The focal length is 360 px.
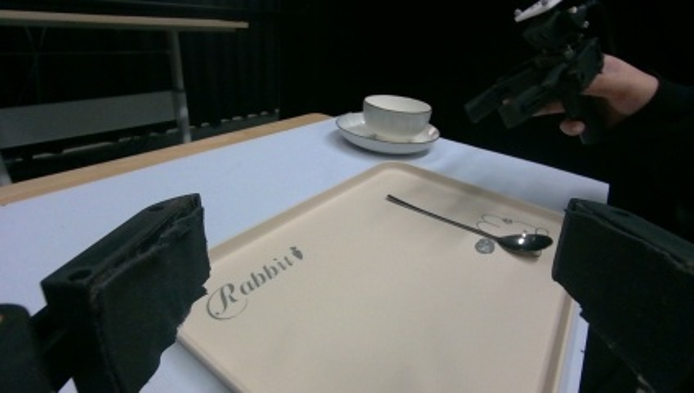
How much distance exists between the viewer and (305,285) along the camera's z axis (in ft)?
0.951

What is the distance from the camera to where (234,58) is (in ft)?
8.217

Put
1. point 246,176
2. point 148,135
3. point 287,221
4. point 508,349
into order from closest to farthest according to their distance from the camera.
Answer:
point 508,349, point 287,221, point 246,176, point 148,135

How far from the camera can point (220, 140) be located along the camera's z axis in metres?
0.631

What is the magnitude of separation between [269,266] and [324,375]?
11.5cm

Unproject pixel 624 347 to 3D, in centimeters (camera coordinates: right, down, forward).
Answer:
(5.5, 3.0, 7.0)

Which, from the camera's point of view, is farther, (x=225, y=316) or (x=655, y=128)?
(x=655, y=128)

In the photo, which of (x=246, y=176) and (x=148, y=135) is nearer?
(x=246, y=176)

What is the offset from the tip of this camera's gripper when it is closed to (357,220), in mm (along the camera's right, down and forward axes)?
(2, 18, 276)

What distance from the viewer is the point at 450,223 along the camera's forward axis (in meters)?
0.400

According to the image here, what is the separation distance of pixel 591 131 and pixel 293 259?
356 mm

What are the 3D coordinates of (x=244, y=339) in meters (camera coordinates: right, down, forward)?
(-0.069, 0.096, 0.238)

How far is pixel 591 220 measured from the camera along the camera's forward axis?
0.257ft

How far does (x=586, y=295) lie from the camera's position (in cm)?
7.9

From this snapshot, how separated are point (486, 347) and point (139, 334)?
0.245m

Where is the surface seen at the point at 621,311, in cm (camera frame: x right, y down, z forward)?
(5.5, 2.3, 7.0)

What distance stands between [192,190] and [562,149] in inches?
23.98

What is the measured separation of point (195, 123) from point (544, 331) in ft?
8.390

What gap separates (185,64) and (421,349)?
2464mm

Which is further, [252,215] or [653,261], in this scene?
[252,215]

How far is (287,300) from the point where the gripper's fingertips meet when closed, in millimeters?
184

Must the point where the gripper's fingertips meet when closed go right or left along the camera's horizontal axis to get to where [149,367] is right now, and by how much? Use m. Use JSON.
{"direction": "left", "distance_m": 0.047}

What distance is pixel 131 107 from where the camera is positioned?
1.662 meters

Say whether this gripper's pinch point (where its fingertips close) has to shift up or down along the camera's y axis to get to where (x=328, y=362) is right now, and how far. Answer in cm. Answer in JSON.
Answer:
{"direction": "down", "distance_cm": 9.9}

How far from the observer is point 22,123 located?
53.93 inches

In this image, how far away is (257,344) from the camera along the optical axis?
0.771 ft

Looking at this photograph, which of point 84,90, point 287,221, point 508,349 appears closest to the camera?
point 508,349
